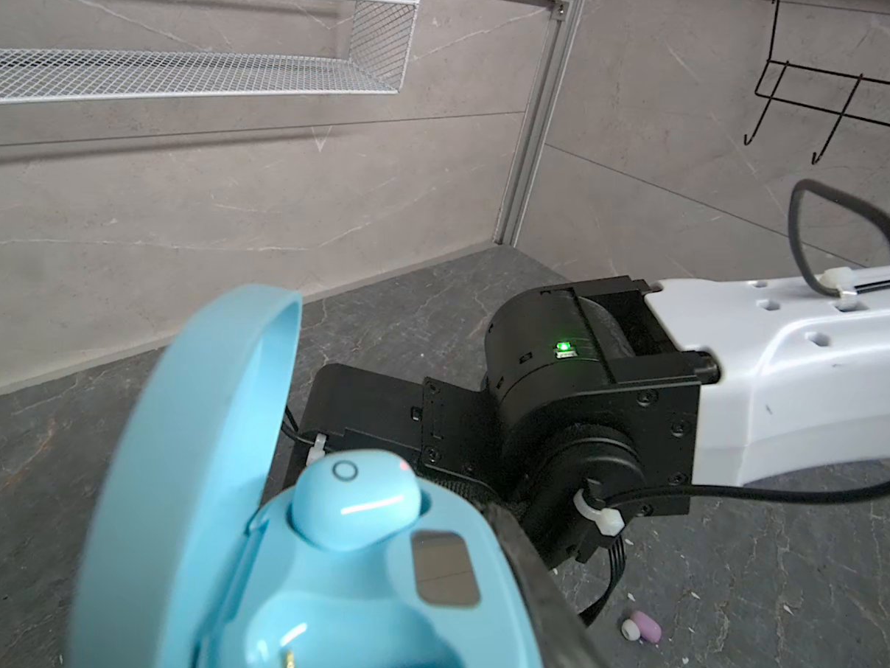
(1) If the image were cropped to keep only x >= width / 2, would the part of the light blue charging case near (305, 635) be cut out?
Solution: yes
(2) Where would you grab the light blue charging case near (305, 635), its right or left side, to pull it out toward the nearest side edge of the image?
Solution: left
